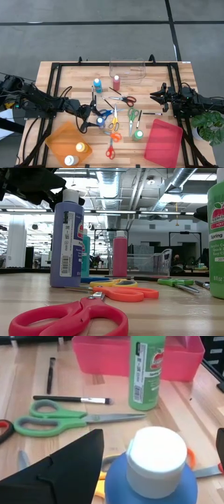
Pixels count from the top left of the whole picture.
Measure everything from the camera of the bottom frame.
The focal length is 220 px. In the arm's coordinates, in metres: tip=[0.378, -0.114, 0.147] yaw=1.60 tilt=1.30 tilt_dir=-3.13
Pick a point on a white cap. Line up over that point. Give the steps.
White cap: at (158, 454)
Where the gripper would land: (163, 439)
Gap right in the image ≈ -0.003 m
Gap up in the image ≈ -0.012 m
Image right, in the arm's axes = (cos(yaw), sin(yaw)) = (cos(1.60), sin(1.60)) = (-0.029, 1.000)
Image up, in the arm's axes = (-sin(yaw), cos(yaw)) = (-1.000, -0.029)
Move = gap right × image right + gap up × image up = -0.003 × (-0.029, 1.000) + (-0.012) × (-1.000, -0.029) = (0.012, -0.003) m
Goal = tip + move = (0.378, -0.114) + (0.012, -0.003) = (0.390, -0.117) m
Length of the move = √(0.012² + (-0.003)²) = 0.012 m
Already lined up (within 0.02 m)? 0.012 < 0.02, so yes
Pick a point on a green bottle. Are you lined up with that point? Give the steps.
Green bottle: at (148, 359)
Where the gripper would land: (163, 439)
Gap right in the image ≈ -0.002 m
Gap up in the image ≈ 0.208 m
Image right, in the arm's axes = (cos(yaw), sin(yaw)) = (cos(1.60), sin(1.60)) = (-0.029, 1.000)
Image up, in the arm's axes = (-sin(yaw), cos(yaw)) = (-1.000, -0.029)
Move = gap right × image right + gap up × image up = -0.002 × (-0.029, 1.000) + 0.208 × (-1.000, -0.029) = (-0.208, -0.008) m
Goal = tip + move = (0.378, -0.114) + (-0.208, -0.008) = (0.170, -0.122) m
Length of the move = √((-0.208)² + (-0.008)²) = 0.208 m
Lined up (within 0.02 m)? 0.208 ≥ 0.02, so no
